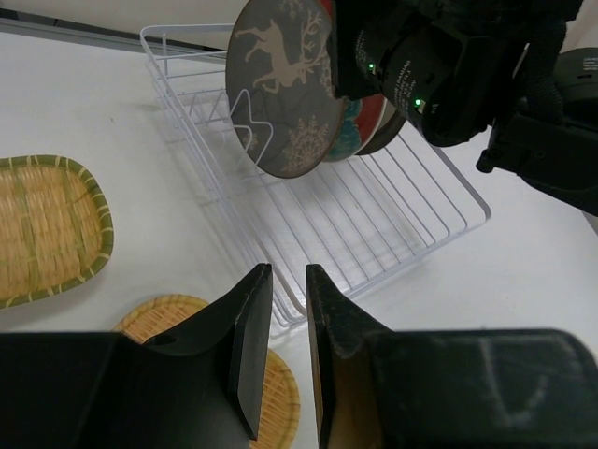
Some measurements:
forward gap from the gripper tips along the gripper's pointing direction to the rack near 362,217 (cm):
27.3
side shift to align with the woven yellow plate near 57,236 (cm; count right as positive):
-25.0
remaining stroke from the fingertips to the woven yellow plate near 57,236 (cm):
15.4
